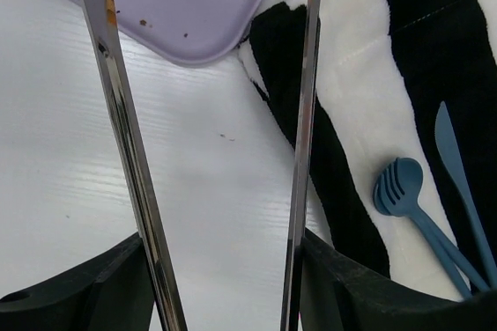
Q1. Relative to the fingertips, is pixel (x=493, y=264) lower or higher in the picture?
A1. lower

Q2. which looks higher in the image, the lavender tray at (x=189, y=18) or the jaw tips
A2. the lavender tray at (x=189, y=18)

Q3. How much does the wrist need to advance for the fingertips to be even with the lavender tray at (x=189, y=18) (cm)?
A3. 13.1 centimetres

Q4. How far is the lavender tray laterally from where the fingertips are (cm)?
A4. left by 2.4 centimetres

